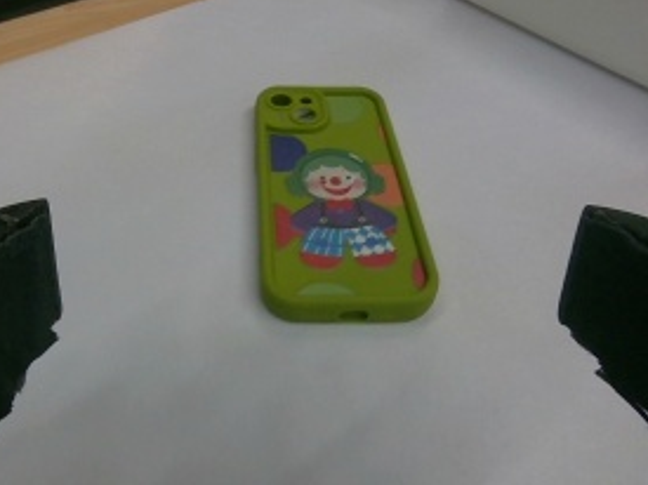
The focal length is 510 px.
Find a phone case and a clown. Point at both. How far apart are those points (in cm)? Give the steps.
Phone case: pixel (349, 271), depth ≈ 21.8 cm
Clown: pixel (340, 220), depth ≈ 23.7 cm
Offset across the image ≈ 2.1 cm
Depth offset = 23.7 - 21.8 = 1.9 cm
Distance = √(offset across the image² + depth offset²) = √(2.1² + 1.9²) = 2.8 cm
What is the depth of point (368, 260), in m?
0.222
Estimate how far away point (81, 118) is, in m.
0.300
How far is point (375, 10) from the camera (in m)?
0.396
